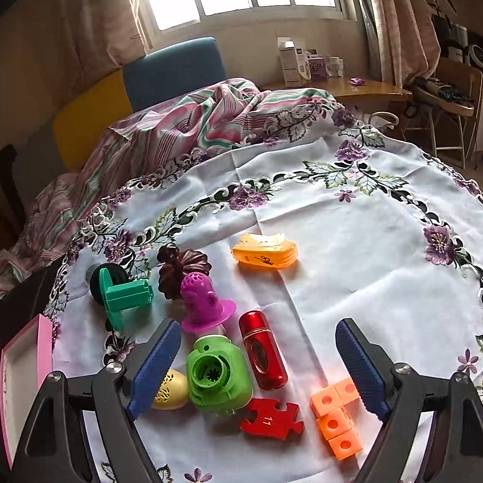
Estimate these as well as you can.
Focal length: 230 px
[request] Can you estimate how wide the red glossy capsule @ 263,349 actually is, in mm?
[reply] 25 millimetres.
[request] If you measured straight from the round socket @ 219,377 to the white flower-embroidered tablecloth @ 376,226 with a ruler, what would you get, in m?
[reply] 0.240 metres.
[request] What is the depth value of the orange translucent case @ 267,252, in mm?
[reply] 240 millimetres.
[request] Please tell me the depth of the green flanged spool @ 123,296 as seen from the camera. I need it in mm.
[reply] 229 millimetres.
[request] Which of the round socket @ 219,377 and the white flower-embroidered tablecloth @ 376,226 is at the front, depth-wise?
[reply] The round socket.
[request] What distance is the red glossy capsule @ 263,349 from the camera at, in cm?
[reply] 17.7 centimetres.
